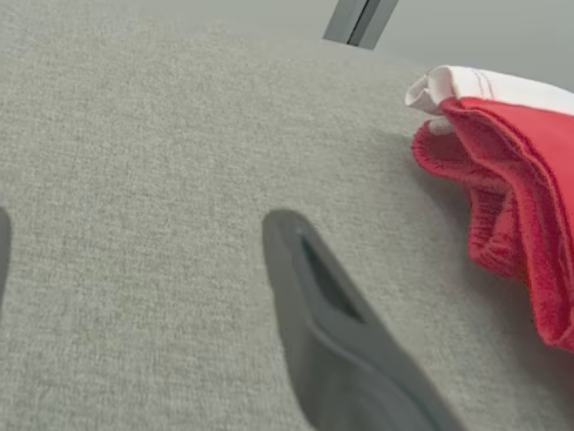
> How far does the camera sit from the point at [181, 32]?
approx. 36.7 centimetres
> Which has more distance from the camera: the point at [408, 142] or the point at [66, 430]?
the point at [408, 142]
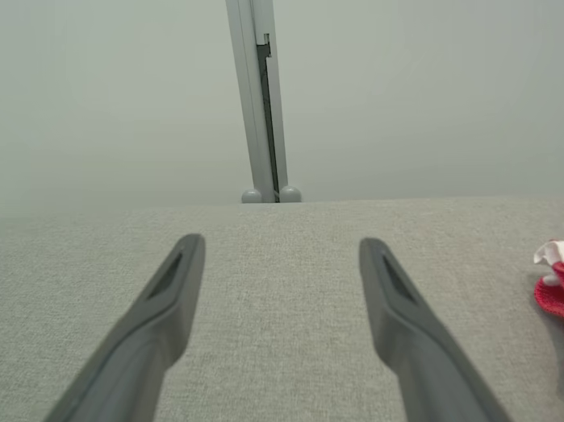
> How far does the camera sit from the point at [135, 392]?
approx. 6.6 centimetres
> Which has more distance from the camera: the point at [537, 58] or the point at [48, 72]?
the point at [48, 72]
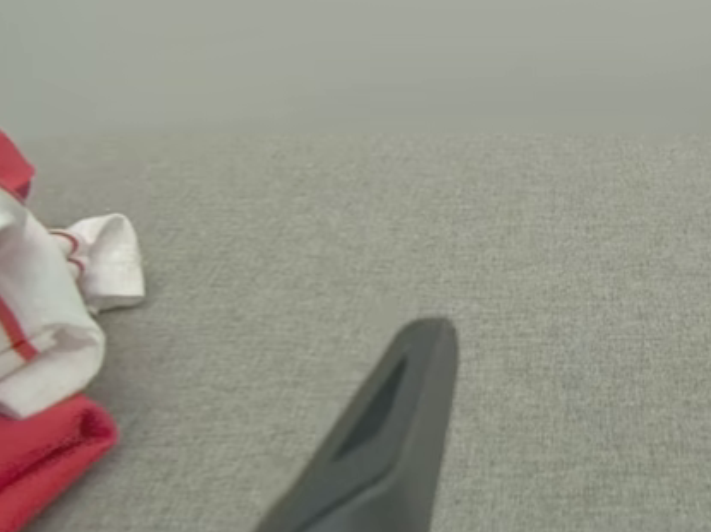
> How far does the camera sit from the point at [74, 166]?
approx. 45.3 centimetres
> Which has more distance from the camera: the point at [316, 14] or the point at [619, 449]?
the point at [316, 14]
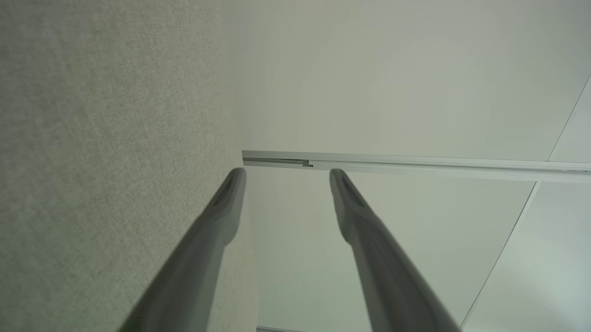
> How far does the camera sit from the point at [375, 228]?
approx. 7.4 centimetres
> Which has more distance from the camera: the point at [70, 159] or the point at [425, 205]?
the point at [425, 205]
